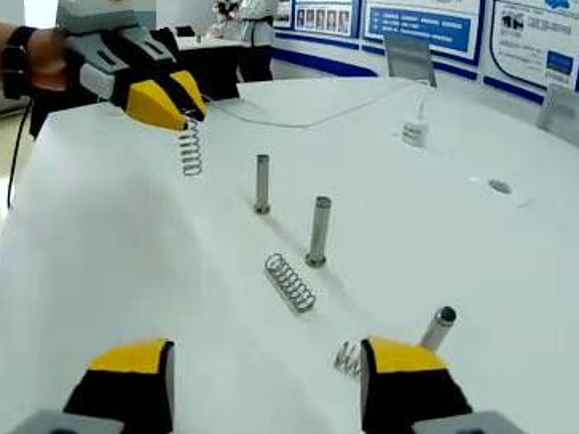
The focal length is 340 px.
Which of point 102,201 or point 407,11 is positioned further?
point 407,11

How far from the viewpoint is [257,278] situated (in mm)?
253

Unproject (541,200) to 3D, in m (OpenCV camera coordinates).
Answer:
(0.367, -0.013, 0.390)

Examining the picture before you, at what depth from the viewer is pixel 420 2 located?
6.618 feet

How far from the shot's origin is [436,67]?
2.156m

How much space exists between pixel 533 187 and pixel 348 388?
445 mm

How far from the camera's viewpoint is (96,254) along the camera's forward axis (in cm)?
25.3

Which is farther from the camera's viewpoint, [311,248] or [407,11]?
[407,11]

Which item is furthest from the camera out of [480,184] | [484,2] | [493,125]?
[484,2]

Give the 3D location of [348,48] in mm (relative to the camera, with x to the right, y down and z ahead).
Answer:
(582, -1579, 2882)

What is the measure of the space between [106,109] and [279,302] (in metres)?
0.613

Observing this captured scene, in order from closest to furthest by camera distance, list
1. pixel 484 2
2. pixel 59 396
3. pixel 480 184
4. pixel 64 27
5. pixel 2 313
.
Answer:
pixel 59 396 < pixel 2 313 < pixel 64 27 < pixel 480 184 < pixel 484 2

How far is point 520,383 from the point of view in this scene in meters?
0.169

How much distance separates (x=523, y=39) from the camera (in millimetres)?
1474

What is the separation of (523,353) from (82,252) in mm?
363

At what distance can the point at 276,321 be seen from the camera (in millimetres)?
220

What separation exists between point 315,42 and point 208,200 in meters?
3.459

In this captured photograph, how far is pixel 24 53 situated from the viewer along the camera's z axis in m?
0.213

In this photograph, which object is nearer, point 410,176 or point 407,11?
point 410,176

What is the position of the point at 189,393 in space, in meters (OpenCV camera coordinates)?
(-0.055, 0.101, 0.167)

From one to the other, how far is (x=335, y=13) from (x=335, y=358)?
3.371 meters

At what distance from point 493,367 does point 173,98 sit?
0.309 meters

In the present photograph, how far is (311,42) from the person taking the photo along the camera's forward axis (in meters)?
3.305
